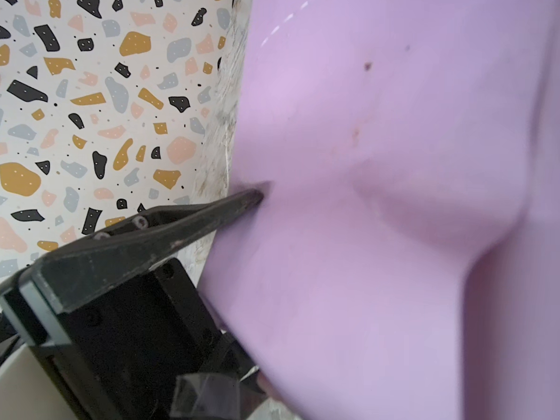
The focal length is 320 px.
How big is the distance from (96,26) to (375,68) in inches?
28.16

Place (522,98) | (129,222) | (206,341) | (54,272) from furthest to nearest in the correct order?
(206,341), (129,222), (54,272), (522,98)

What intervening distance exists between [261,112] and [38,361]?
0.125 metres

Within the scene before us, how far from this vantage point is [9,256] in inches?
23.68

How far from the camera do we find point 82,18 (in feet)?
1.932

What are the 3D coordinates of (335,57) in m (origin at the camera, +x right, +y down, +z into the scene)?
(0.013, -0.033, 0.073)

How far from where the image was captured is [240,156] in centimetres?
13.5

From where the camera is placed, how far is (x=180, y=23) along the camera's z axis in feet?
2.143

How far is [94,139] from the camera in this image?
62.7cm

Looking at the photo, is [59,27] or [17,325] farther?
[59,27]

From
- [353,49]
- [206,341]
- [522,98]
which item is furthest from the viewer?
[206,341]

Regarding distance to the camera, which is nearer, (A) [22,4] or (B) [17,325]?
(B) [17,325]

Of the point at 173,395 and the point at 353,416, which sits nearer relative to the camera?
the point at 353,416

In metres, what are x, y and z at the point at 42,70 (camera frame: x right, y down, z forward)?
(-0.432, -0.237, 0.578)

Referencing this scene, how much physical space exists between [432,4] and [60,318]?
5.56 inches

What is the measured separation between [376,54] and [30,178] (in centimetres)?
72.2

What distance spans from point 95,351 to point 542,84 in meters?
0.147

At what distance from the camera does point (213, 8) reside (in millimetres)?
673

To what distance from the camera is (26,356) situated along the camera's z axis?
0.121 meters

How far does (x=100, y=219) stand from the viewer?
0.652 m

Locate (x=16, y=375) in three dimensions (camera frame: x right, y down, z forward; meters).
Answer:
(-0.093, 0.055, 0.113)

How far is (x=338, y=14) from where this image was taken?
0.240 ft
